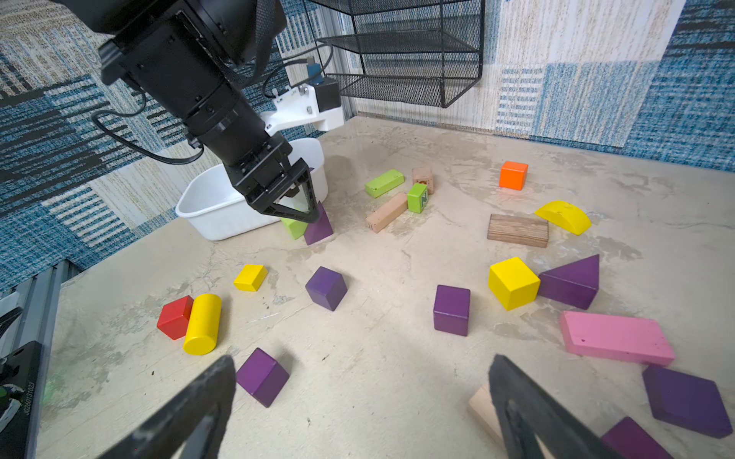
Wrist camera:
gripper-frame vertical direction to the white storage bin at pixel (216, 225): Down.
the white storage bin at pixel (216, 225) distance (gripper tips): 38.6 cm.
